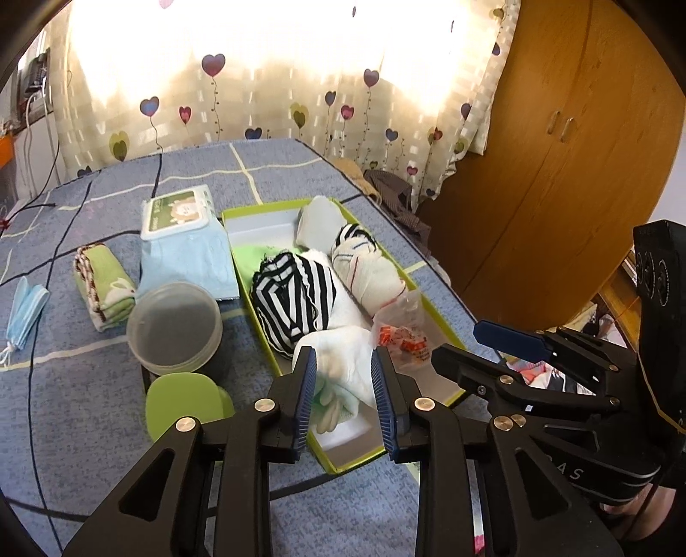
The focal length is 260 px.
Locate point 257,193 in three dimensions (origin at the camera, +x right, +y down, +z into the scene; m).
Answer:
(-0.130, -0.147, 0.377)

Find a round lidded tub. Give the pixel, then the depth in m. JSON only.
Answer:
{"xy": [174, 326], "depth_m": 0.147}

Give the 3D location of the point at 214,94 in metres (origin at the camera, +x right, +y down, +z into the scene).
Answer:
(-0.312, -0.476, 0.463)

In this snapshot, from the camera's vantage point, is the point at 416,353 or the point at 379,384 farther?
the point at 416,353

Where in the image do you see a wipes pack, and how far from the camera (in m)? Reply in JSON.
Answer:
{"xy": [182, 210], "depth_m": 0.204}

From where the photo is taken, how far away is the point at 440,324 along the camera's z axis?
23.6 cm

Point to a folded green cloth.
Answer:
(105, 283)

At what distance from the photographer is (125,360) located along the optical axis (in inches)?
6.47

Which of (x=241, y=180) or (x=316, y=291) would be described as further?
(x=241, y=180)

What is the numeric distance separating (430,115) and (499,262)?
1.934ft

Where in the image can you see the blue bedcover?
(64, 364)

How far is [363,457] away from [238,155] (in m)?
0.552

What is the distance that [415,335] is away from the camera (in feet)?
0.691

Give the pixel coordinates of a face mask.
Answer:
[24,306]

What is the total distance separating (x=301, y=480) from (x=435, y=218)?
1.090 meters

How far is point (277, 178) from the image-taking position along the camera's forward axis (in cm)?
42.2

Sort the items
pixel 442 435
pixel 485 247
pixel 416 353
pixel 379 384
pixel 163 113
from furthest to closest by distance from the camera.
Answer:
pixel 485 247 > pixel 163 113 > pixel 416 353 > pixel 379 384 > pixel 442 435

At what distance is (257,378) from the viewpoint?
0.193 meters

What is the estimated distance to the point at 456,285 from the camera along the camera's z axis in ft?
3.516

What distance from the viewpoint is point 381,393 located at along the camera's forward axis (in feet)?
0.302

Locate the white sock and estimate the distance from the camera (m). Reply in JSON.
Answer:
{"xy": [343, 364], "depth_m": 0.164}

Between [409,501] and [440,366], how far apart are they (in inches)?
4.55

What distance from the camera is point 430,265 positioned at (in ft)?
1.074
